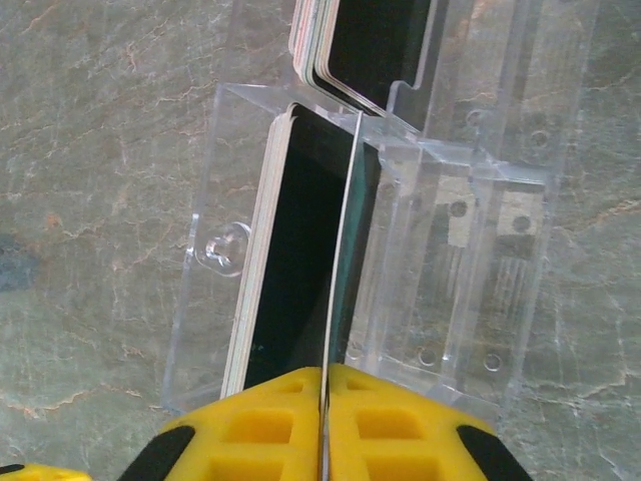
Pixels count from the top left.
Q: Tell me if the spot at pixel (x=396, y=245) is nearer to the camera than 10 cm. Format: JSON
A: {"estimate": false}
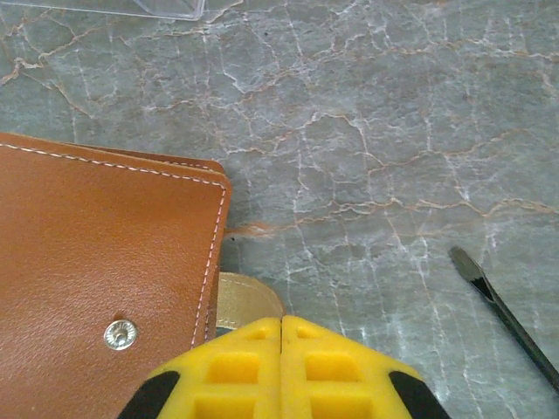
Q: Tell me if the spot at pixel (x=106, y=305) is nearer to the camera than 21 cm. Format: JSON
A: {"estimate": true}
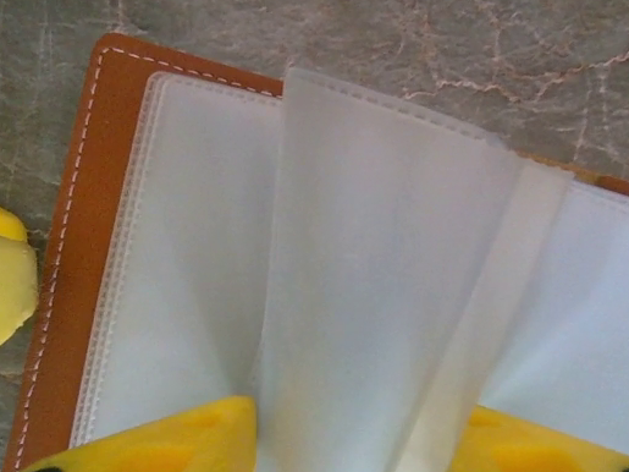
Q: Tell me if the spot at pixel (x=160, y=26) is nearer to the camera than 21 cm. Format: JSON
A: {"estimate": true}
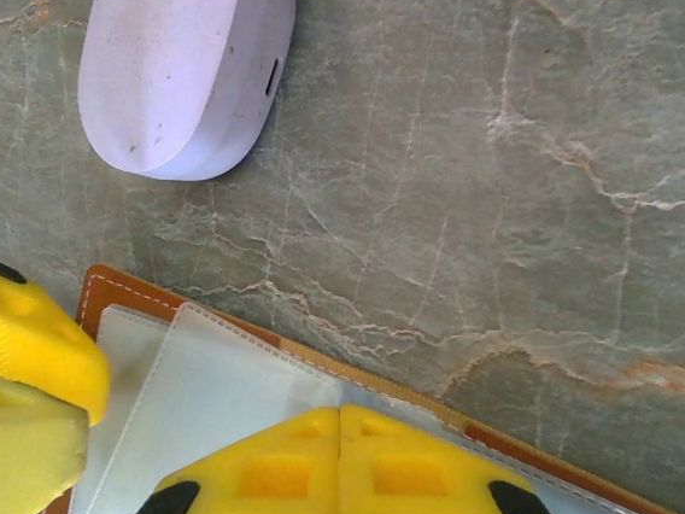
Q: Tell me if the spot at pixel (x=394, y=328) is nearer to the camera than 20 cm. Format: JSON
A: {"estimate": true}
